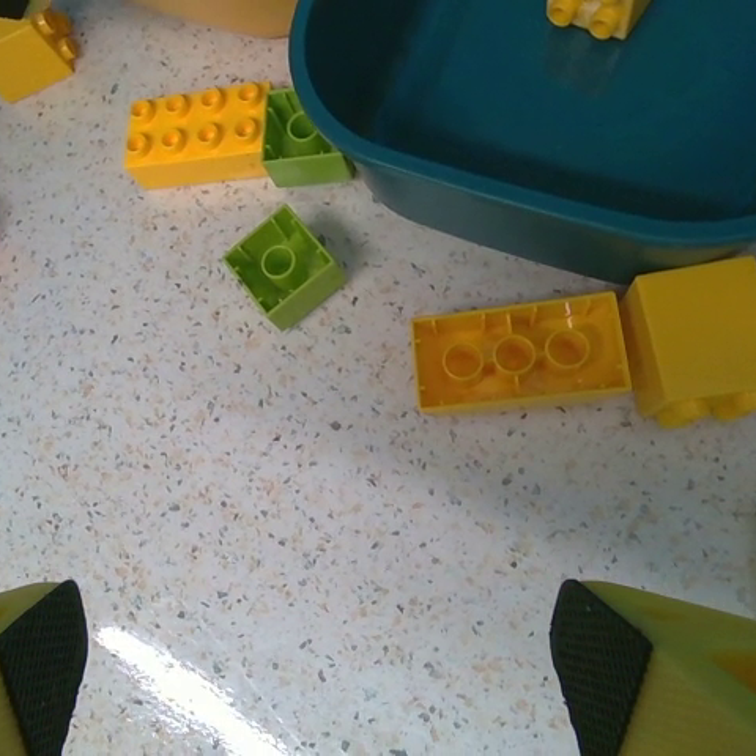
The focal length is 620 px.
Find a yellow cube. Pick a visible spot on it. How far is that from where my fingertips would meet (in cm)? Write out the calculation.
Where the fingertips would meet: at (318, 613), depth ≈ 9.3 cm
Yellow cube: at (704, 336), depth ≈ 17.2 cm
Ahead = object depth - fingertip depth = 17.2 - 9.3 = 7.9 cm
Right of the fingertips ≈ 11.0 cm
Down from the fingertips ≈ -4.8 cm
Straight-line distance = √(ahead² + right² + down²) = √(7.9² + 11.0² + (-4.8)²) = 14.4 cm
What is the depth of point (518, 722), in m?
0.192
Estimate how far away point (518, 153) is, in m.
0.226
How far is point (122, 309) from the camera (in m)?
0.263
